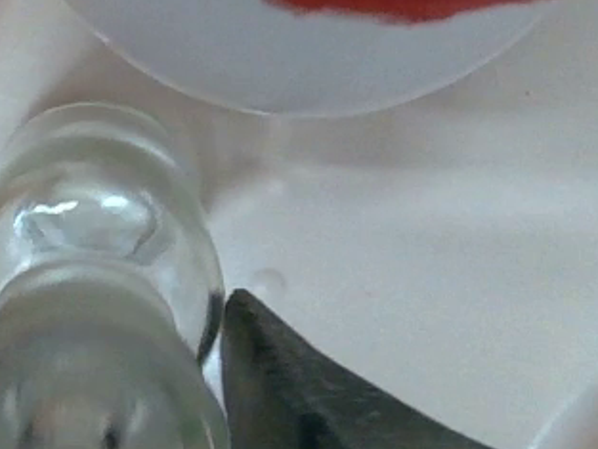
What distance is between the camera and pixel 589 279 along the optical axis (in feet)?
0.669

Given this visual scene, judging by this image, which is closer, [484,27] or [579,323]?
[484,27]

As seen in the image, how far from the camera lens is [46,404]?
96 millimetres

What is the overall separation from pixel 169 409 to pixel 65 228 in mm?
40

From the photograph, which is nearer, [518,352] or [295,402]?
[295,402]

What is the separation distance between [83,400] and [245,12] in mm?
91

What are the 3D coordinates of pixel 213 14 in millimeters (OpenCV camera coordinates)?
(-17, -41, 159)

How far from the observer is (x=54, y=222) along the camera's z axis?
0.411 ft

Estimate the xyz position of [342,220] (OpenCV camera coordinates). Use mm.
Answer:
(9, -1, 192)

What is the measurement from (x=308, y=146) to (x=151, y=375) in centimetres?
9.5

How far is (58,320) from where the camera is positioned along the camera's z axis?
95 mm

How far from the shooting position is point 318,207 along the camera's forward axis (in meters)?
0.190

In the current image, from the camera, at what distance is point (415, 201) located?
19.3cm

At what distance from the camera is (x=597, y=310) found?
0.206 metres

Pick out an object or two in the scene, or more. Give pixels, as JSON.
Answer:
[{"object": "tiny clear beaker", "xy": [75, 371]}]

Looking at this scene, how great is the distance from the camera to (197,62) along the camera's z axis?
0.533ft

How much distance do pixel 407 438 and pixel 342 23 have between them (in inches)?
4.04

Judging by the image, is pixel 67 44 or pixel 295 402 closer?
pixel 295 402
